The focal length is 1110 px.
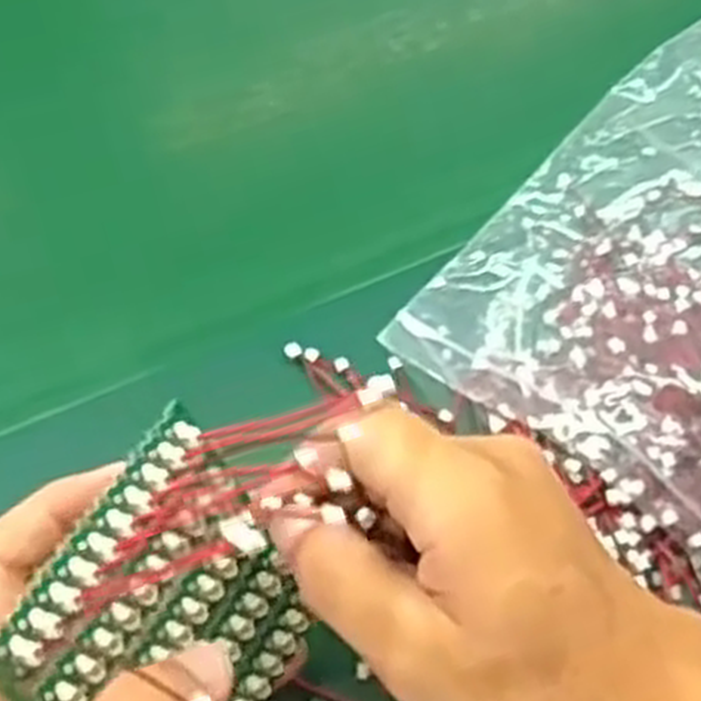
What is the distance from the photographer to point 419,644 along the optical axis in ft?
0.89

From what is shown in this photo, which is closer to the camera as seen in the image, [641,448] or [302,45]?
[641,448]

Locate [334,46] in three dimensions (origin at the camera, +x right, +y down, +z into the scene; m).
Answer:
(-0.011, -0.226, 0.829)

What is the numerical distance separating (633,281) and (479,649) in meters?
0.19

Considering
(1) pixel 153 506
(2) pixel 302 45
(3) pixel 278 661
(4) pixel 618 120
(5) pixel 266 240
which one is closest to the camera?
(1) pixel 153 506

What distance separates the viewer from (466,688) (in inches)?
10.57

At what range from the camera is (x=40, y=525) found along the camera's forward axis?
0.29 m

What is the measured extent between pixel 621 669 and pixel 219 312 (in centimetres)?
73.7

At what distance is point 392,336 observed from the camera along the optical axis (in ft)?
1.26

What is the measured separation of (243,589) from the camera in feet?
1.03

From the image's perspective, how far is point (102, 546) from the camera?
275mm

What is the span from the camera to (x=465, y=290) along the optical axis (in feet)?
1.30

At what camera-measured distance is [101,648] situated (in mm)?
275

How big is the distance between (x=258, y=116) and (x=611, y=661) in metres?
0.68

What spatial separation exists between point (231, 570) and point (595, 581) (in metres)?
0.10

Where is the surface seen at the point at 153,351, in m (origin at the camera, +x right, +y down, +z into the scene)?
(-0.172, 0.001, 0.990)

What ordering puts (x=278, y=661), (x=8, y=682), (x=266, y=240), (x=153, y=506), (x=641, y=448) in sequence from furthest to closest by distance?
(x=266, y=240) → (x=641, y=448) → (x=278, y=661) → (x=153, y=506) → (x=8, y=682)

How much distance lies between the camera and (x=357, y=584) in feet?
0.91

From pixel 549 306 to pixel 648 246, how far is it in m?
0.05

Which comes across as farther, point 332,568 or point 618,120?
point 618,120

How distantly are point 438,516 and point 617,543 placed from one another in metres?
0.11

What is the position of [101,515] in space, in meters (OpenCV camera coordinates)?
(-0.061, 0.040, 0.279)

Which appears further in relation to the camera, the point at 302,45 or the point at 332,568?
the point at 302,45
